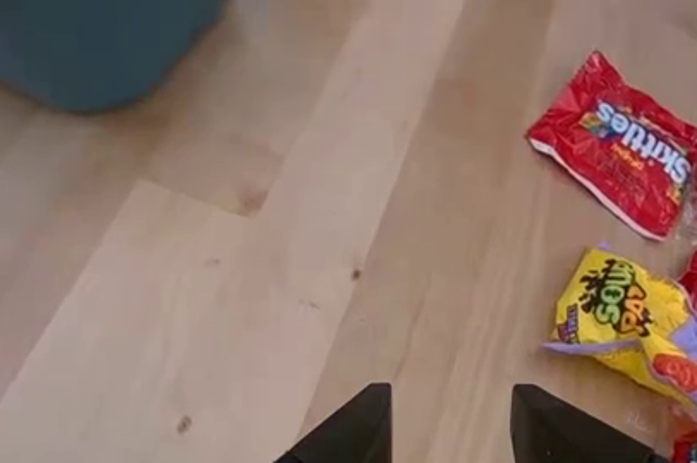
1. Would the red candy packet @ (606, 132) sit on the left once the photo is rotated through 180 degrees?
yes
2. If the hand sits mid-frame, which side of it, left or right, has more room to spare because of the yellow packet @ (625, 321)?
left
3. To grab the red candy packet @ (606, 132), should the gripper move toward the left or right side of the image?
right
